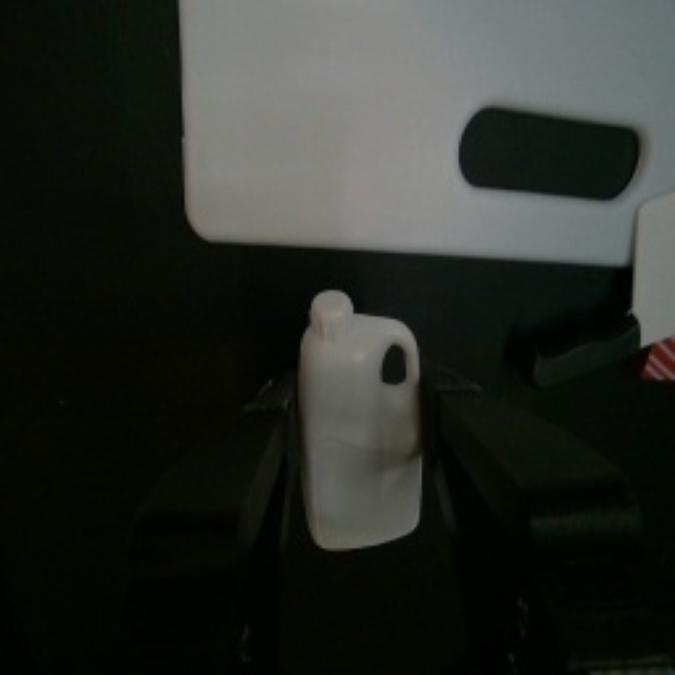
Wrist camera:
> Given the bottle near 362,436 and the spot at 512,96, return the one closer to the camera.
The bottle near 362,436, it seems.
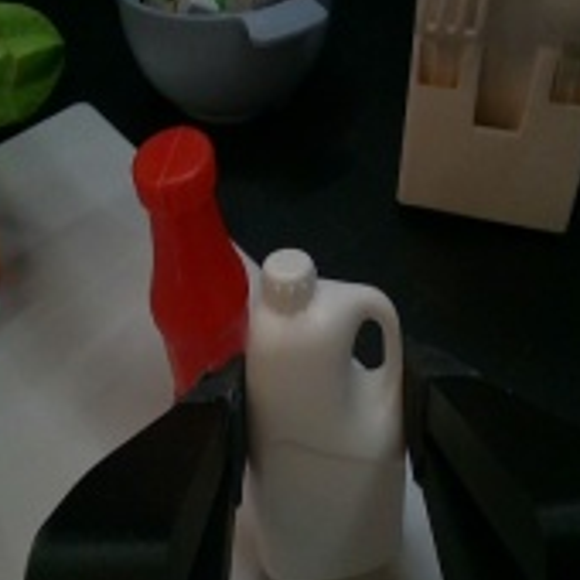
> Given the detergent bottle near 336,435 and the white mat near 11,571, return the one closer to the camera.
The detergent bottle, it seems.
